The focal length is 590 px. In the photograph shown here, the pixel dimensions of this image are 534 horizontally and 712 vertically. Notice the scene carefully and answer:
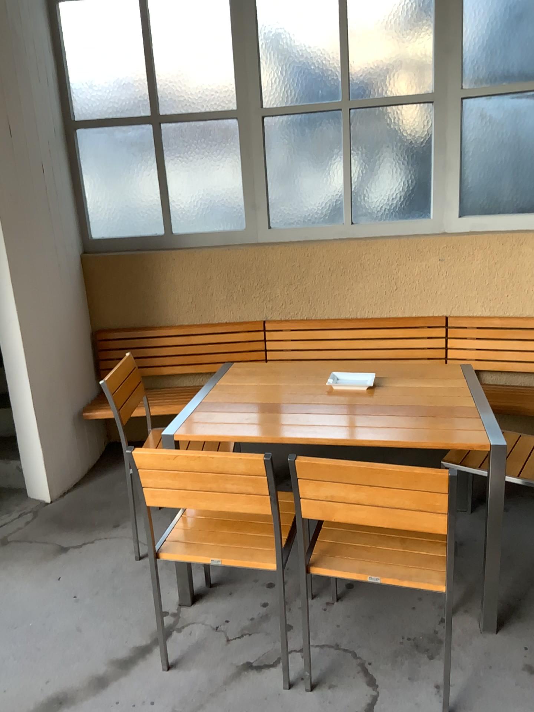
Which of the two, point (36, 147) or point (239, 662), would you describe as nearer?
point (239, 662)

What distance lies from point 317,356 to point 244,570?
1459 mm

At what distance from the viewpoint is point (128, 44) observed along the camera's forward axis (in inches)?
138

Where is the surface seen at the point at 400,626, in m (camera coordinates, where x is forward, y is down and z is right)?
(2.17, 1.01, 0.49)

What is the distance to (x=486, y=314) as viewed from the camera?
3.40 m

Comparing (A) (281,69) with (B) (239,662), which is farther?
(A) (281,69)

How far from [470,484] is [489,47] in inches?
95.9

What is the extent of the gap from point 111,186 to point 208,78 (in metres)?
0.88

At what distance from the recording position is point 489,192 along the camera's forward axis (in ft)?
11.2

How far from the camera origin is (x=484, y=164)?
3.38 metres

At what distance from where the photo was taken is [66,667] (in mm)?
2088

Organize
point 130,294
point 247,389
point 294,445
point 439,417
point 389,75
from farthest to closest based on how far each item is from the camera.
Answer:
point 130,294
point 389,75
point 247,389
point 439,417
point 294,445

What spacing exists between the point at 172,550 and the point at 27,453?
1520 millimetres

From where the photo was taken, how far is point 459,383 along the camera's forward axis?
8.18 feet

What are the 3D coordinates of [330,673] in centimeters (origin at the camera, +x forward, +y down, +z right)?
(199, 109, 22)

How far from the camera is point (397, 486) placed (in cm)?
161

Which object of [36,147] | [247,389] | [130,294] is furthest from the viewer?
[130,294]

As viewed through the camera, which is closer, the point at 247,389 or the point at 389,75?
the point at 247,389

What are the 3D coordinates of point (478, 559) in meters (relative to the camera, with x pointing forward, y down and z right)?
(2.29, 0.81, 0.82)

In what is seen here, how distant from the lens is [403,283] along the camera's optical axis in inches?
138

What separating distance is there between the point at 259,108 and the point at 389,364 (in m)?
1.72

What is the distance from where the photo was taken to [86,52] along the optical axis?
3500mm

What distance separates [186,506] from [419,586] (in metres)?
0.73
